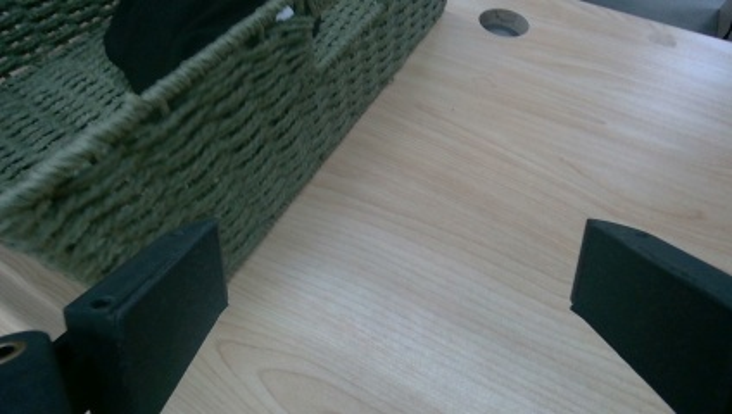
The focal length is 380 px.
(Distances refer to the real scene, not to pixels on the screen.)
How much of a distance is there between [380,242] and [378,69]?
136 mm

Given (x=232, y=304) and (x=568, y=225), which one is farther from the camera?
(x=568, y=225)

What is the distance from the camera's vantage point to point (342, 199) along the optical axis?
0.252m

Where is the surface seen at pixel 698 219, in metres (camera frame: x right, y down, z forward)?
(0.226, 0.009, 0.253)

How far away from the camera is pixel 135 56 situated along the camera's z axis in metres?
0.253

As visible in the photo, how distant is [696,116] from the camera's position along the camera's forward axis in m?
0.306

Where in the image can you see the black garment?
[164, 30]

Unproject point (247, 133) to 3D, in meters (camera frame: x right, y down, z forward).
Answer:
(-0.055, -0.034, 0.177)

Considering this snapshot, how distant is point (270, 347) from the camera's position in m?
0.201

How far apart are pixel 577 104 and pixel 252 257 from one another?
0.929 feet

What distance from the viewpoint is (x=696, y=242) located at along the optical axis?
244mm

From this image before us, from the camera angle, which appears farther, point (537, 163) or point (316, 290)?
point (537, 163)

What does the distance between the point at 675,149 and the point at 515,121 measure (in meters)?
0.123

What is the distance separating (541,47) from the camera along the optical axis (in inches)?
13.86

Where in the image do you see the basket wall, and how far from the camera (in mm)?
[216,147], 162 mm

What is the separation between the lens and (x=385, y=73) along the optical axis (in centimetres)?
29.8

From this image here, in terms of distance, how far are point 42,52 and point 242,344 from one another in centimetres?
30.2

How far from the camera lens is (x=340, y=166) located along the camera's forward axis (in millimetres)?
267

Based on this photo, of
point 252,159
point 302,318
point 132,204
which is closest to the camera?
point 132,204
